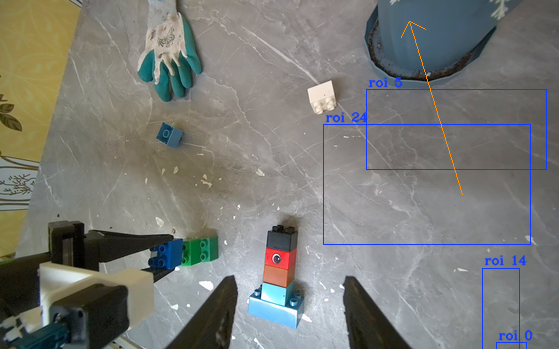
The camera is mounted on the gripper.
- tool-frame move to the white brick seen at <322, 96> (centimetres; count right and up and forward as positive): [+4.4, +6.0, +20.6]
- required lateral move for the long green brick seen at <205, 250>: left
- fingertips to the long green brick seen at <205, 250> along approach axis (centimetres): 14.3
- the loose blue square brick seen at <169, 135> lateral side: left
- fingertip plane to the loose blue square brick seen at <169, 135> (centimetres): 27.3
